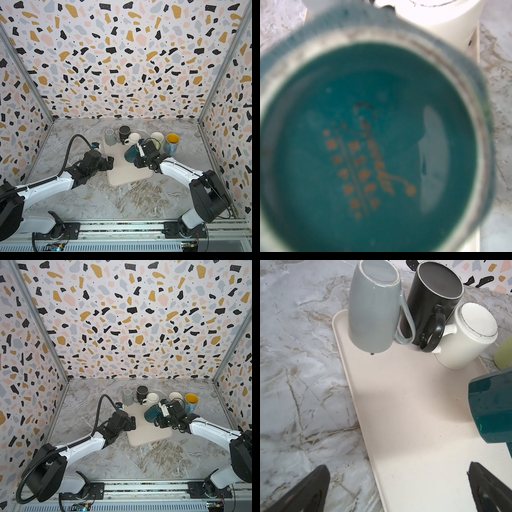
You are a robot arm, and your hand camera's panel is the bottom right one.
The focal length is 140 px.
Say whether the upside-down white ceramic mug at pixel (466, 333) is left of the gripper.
no

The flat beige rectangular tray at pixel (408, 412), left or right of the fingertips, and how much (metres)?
0.013 m to the right

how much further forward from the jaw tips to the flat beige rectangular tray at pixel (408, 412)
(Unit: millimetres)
122 mm

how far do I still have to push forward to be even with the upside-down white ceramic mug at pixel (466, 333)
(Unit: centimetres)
16.3 cm

